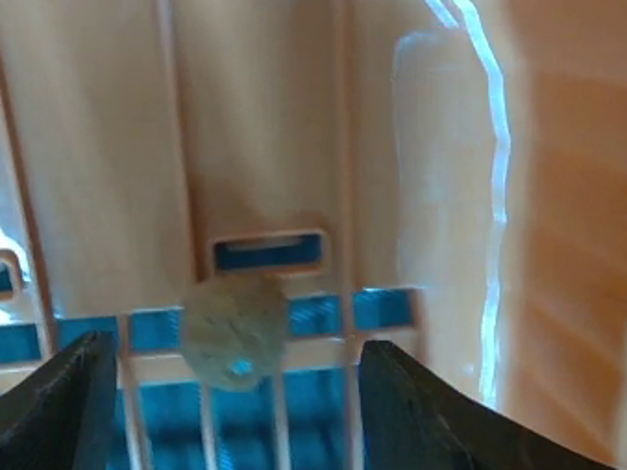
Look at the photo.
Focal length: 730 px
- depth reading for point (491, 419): 4 inches
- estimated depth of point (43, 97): 5 inches
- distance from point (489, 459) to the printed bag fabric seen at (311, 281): printed bag fabric not found
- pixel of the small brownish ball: (233, 330)
